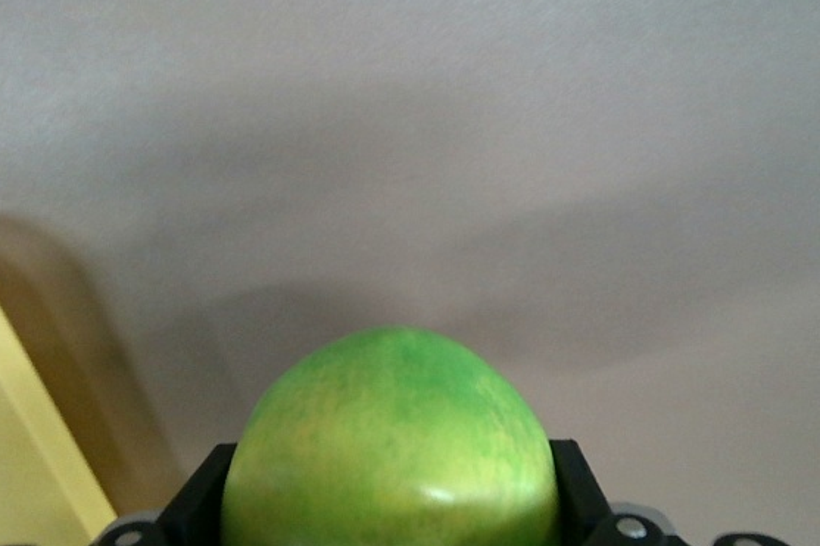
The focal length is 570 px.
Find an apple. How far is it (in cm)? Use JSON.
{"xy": [393, 476], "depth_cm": 10.9}
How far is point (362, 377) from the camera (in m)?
0.12
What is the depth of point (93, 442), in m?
0.26
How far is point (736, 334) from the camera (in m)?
0.26
